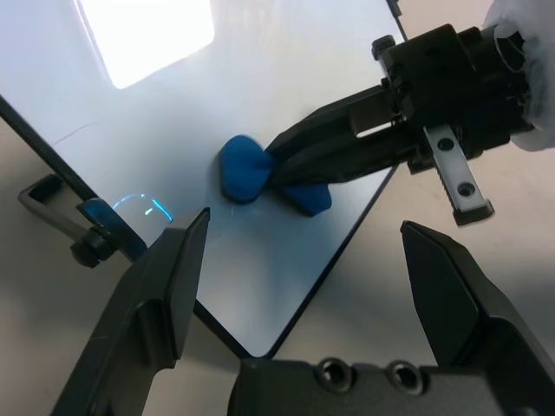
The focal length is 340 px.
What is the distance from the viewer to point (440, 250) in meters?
0.10

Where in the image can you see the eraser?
[244,169]

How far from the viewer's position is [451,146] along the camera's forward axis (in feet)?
0.50

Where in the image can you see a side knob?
(88, 251)

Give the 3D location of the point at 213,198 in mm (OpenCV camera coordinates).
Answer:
(-35, -7, 189)

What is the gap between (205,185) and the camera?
18.5 centimetres

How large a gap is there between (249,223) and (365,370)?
0.497ft

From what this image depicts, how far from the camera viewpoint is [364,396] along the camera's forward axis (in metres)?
0.06

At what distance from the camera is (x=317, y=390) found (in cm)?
5.6

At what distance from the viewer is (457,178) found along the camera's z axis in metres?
0.14

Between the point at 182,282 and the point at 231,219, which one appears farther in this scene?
the point at 231,219

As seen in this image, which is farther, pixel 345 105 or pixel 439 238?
pixel 345 105

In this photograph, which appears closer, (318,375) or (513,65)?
(318,375)

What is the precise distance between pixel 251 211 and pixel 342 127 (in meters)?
0.07

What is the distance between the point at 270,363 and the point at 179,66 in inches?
6.43

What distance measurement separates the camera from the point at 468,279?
8.7 centimetres

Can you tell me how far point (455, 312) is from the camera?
0.09 metres

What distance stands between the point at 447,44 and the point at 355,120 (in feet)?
0.17

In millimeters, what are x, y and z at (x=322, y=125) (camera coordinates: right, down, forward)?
(24, -46, 184)
